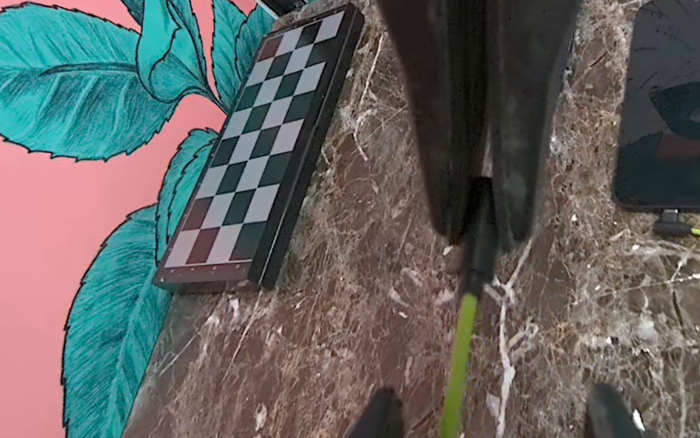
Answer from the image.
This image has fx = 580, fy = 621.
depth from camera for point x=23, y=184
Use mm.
Approximately 605 mm.

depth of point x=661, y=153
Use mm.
Depth: 314 mm.

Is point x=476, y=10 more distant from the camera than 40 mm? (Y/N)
Y

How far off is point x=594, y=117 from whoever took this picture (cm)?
Roughly 36.4 cm from the viewpoint.

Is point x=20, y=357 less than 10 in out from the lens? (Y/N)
N

